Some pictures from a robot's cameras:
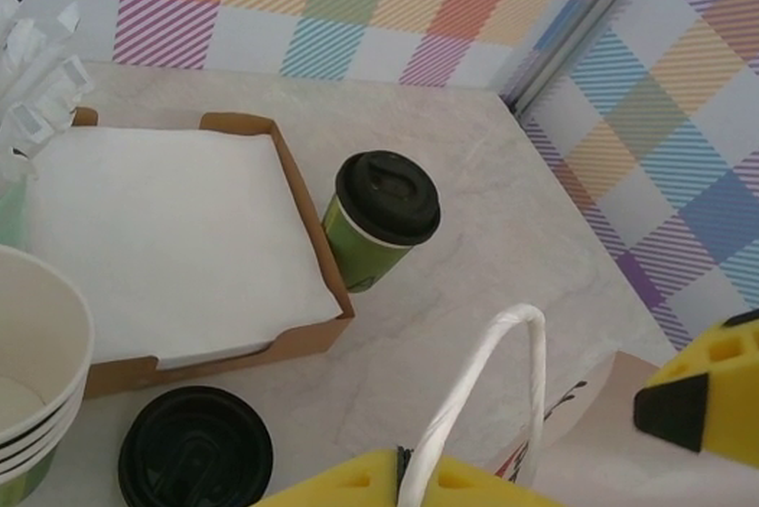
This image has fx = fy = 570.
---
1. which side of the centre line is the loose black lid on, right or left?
Left.
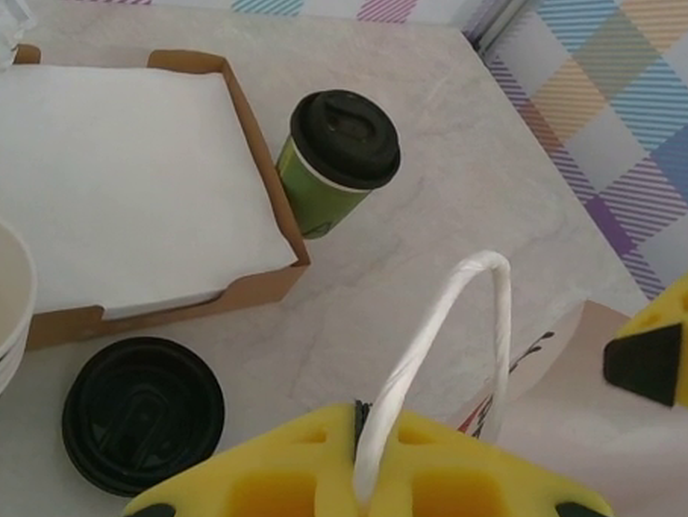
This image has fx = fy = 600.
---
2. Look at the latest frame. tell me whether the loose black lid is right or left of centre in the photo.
Left.
